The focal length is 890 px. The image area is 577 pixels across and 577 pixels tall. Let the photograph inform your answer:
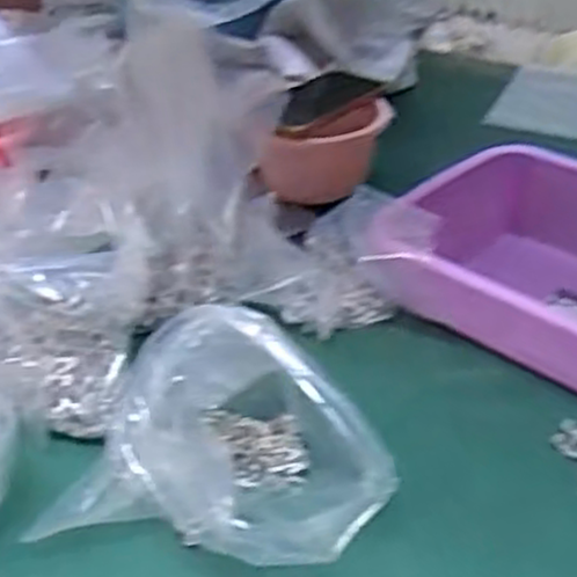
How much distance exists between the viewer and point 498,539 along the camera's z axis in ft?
1.817

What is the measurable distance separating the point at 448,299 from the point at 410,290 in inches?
1.33

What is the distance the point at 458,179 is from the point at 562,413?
242 mm

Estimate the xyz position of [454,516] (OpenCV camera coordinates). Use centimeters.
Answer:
(10.3, 13.9, 56.9)

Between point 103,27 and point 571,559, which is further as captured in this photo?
point 103,27

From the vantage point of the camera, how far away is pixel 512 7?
2.026 metres

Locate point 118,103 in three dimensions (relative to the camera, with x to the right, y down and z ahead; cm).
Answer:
(-16.6, -18.1, 85.7)

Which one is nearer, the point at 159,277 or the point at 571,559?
the point at 571,559

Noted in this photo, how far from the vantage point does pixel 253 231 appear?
0.766 m

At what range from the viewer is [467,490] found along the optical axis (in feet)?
1.914

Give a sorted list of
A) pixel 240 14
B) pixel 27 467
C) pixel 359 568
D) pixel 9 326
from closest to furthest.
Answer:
pixel 359 568 → pixel 27 467 → pixel 9 326 → pixel 240 14

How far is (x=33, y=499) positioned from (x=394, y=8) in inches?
27.67

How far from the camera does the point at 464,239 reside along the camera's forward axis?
2.564 ft

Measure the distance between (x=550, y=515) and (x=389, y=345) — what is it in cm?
18.0

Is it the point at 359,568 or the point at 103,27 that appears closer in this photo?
the point at 359,568

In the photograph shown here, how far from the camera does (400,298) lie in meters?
0.706

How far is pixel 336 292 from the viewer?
74.2 centimetres

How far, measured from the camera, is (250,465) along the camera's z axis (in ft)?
1.986

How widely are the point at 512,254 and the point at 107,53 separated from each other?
0.491m

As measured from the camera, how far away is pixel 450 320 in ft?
2.257

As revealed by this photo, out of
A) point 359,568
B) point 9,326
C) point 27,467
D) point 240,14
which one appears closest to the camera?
point 359,568

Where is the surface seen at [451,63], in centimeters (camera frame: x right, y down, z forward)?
(22.6, -31.2, 119.4)

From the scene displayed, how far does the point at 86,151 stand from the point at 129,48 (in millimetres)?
200
